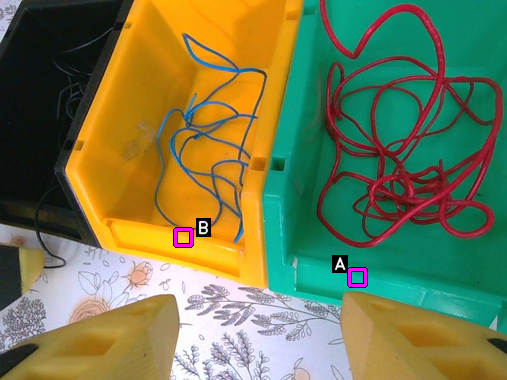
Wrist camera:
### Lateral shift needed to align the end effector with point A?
0.048m to the right

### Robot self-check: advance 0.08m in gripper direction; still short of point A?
No

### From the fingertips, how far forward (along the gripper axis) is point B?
0.083m

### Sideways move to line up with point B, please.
0.043m to the left

